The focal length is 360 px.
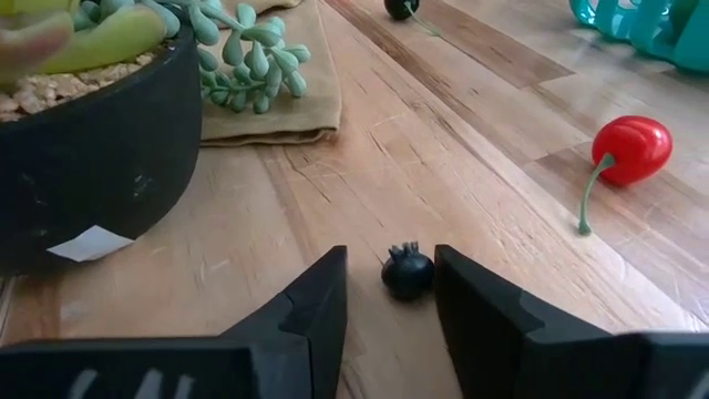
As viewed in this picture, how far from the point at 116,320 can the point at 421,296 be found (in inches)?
3.42

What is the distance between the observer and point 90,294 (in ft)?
0.35

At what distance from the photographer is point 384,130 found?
0.16 meters

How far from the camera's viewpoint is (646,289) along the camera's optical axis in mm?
108

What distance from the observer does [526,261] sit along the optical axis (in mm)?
115

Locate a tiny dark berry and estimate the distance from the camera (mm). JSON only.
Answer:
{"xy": [407, 272], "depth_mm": 102}

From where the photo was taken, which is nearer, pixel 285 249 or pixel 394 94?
pixel 285 249

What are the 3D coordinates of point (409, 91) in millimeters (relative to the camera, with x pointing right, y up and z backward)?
(25, 56, -188)

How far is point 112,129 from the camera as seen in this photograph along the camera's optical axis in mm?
80

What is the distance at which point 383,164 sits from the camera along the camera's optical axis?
0.15m

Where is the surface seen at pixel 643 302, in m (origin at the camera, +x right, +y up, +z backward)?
(0.083, -0.030, -0.105)

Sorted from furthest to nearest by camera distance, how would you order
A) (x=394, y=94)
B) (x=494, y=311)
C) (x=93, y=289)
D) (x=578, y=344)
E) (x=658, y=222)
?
1. (x=394, y=94)
2. (x=658, y=222)
3. (x=93, y=289)
4. (x=494, y=311)
5. (x=578, y=344)

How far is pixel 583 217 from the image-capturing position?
12.6 centimetres

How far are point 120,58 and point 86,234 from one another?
4.5 cm

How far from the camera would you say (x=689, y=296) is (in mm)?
106

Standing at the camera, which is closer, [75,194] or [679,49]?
[75,194]

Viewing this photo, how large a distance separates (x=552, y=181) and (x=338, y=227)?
86 millimetres

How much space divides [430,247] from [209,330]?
0.231 feet
